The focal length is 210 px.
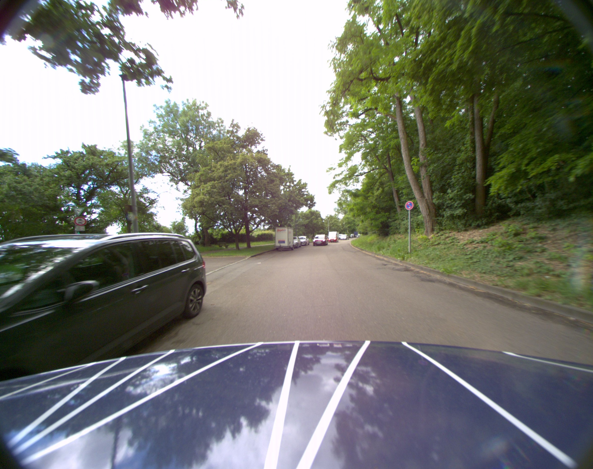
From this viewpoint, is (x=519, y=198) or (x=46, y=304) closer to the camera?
(x=46, y=304)

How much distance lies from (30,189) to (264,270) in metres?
20.8

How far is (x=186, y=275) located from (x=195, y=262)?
52 cm

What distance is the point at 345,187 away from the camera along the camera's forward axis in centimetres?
1905

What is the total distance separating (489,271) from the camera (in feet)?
19.7

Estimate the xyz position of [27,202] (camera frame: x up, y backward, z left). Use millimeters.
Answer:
(2623, -15787, 20477)

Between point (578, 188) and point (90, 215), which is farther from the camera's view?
point (90, 215)

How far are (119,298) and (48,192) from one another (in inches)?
1026

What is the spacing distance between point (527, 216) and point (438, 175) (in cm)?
523

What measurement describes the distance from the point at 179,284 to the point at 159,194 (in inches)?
1302

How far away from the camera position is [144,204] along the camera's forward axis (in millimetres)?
29384

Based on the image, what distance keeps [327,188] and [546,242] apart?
591 inches

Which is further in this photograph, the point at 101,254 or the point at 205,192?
the point at 205,192

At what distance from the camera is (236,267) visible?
36.1 ft

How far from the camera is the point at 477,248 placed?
25.3 feet

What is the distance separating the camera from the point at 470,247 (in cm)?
812

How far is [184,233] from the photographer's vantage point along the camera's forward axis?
1401 inches

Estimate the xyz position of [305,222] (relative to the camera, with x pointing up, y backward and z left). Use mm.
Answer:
(3099, -44996, -1811)

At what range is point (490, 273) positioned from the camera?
5871 millimetres

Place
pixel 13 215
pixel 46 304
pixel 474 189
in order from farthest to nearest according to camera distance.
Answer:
pixel 13 215, pixel 474 189, pixel 46 304

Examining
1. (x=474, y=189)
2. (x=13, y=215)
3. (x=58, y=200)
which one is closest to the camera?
(x=474, y=189)

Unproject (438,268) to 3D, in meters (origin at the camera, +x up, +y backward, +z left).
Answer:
(-1.13, -7.47, -5.07)

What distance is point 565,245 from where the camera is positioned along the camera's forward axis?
18.5ft
